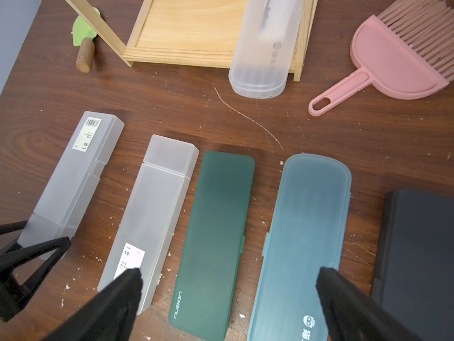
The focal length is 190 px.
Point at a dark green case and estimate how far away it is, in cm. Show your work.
Pixel: (214, 242)
Edge pixels: (185, 240), (242, 251)
Span in the image = √((242 − 185)² + (251 − 240)²) = 58 px
Real span ≈ 7.1 cm
Distance = focal length × real span ÷ span in the image = 190 × 7.1 ÷ 58 = 23.3 cm
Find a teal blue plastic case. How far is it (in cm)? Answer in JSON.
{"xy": [304, 237], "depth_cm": 21.5}
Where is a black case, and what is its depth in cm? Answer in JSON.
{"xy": [429, 258], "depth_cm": 17.8}
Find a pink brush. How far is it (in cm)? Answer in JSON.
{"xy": [418, 46], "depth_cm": 24.1}
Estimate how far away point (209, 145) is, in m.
0.291
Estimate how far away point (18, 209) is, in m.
0.364
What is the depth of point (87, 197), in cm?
31.3
